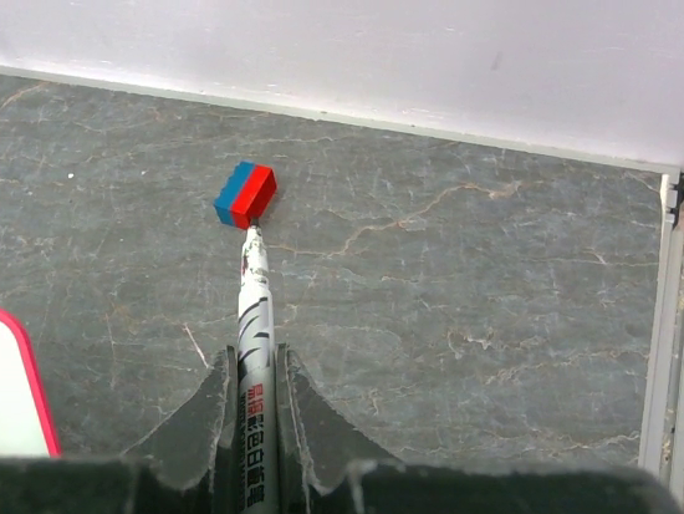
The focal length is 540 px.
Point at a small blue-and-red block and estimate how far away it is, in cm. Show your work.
Position in the image: (245, 193)
Endpoints: (228, 224), (262, 166)
Span in the image = √((262 − 228)² + (224 − 166)²) = 67 px
True span ≈ 7.1 cm
Depth = focal length × true span ÷ span in the image = 540 × 7.1 ÷ 67 = 57.2 cm
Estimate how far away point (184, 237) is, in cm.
58.9
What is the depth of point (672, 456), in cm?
40.7
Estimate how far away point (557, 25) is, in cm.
46.3
